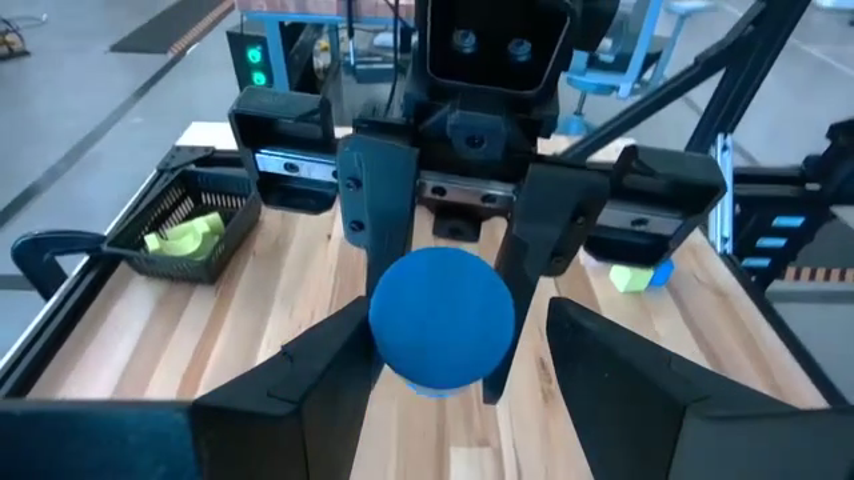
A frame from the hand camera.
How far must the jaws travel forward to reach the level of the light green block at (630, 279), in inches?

13.9 in

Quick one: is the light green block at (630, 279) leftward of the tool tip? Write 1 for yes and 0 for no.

0

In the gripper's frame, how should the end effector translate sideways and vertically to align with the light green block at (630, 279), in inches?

8.5 in right, 5.9 in down

